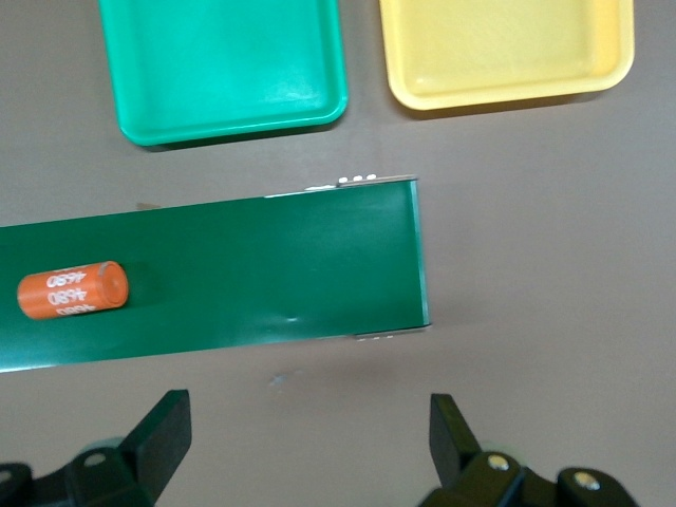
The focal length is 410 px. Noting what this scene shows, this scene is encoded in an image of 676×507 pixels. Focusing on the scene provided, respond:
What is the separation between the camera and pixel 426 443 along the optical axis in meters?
0.504

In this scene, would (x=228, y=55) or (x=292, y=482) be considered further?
(x=292, y=482)

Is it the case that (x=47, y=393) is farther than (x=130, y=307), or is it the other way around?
(x=47, y=393)

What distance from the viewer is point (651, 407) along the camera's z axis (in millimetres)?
499

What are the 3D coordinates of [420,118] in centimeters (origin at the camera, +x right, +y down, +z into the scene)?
(9.2, -15.7, 46.8)

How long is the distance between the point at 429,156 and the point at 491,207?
94 mm

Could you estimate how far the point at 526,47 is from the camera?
46.0 centimetres

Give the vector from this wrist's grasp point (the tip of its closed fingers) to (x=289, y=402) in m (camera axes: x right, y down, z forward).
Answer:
(-0.051, 0.121, 0.335)

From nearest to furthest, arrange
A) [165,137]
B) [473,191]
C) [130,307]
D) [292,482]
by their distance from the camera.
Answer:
[130,307] < [165,137] < [473,191] < [292,482]

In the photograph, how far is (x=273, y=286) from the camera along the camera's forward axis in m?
0.414

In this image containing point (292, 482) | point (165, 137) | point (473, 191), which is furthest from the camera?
point (292, 482)

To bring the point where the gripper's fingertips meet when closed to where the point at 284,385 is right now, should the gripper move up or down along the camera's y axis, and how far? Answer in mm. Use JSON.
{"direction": "down", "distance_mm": 98}

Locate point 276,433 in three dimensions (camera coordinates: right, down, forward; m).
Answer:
(-0.080, 0.220, 0.502)

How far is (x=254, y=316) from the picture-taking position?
1.362 feet

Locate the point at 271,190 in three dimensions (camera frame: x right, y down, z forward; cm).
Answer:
(-8.0, -7.5, 47.6)

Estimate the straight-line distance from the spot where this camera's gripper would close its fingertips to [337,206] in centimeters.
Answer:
26.7

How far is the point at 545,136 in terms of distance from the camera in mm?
469

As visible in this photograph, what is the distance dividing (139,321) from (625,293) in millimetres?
553

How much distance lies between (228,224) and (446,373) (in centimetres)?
30.9

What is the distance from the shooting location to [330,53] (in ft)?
1.473

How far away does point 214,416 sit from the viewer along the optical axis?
1.640ft

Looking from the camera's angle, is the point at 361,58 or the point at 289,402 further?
the point at 289,402

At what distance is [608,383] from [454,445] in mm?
494

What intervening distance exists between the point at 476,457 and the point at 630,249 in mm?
489

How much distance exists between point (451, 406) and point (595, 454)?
1.657ft

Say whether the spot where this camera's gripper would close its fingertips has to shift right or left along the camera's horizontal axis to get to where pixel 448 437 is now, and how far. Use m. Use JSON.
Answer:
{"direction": "right", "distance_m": 0.043}

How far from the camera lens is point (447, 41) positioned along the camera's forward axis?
1.506 ft
